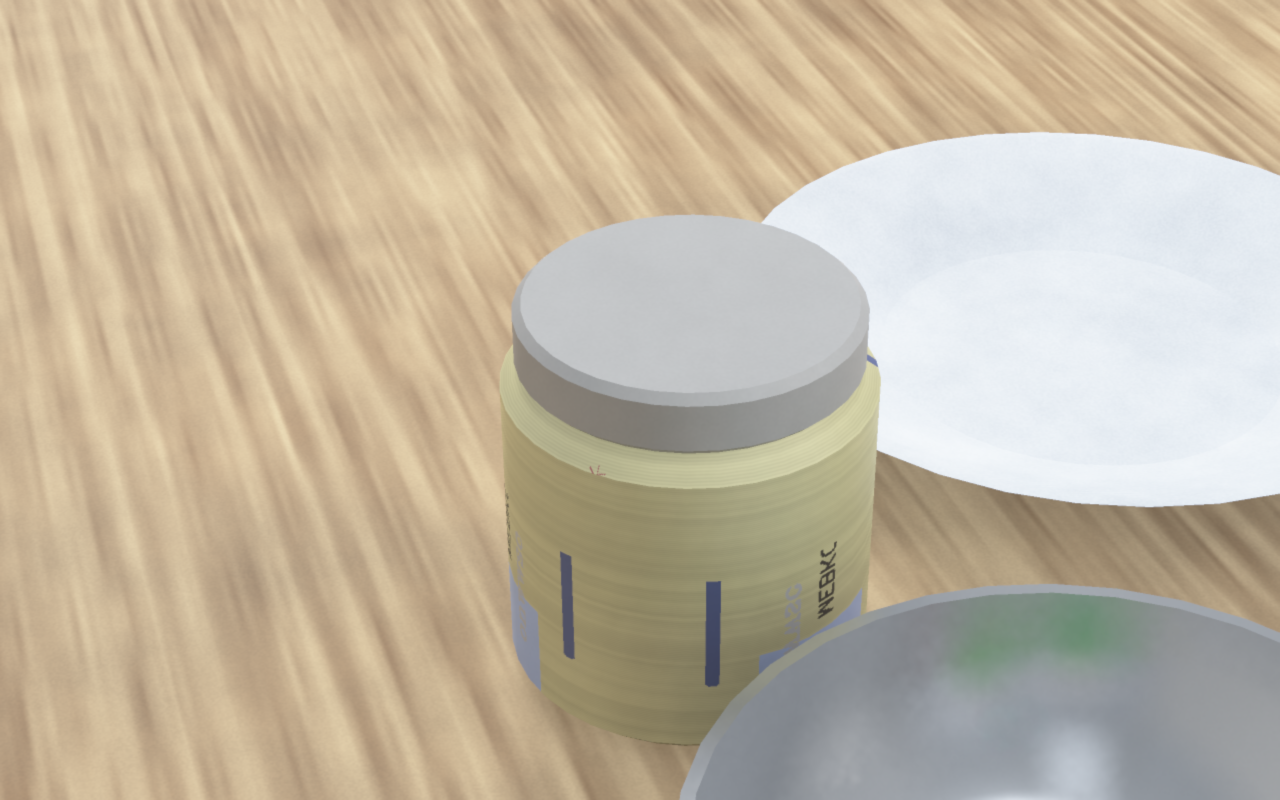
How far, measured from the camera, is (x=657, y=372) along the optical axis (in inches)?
17.66

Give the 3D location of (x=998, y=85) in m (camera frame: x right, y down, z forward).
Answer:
(0.126, -0.111, 0.775)

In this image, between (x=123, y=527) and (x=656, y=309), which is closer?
(x=656, y=309)

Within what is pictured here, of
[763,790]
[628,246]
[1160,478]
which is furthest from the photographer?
[1160,478]

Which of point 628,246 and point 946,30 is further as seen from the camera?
point 946,30

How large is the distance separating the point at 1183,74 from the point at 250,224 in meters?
0.33

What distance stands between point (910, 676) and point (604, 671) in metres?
0.07

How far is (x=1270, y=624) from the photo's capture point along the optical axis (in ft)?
1.74

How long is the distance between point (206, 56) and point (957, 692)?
441 mm

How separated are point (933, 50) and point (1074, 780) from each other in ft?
1.28

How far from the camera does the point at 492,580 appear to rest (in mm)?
547

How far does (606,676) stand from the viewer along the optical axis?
483mm

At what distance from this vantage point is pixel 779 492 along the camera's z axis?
1.492ft

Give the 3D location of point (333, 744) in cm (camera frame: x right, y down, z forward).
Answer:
(-6.9, 7.8, 49.8)

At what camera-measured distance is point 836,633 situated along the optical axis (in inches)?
18.08

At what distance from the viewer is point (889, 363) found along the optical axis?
2.033 ft

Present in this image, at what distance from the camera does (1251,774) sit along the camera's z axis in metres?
0.46
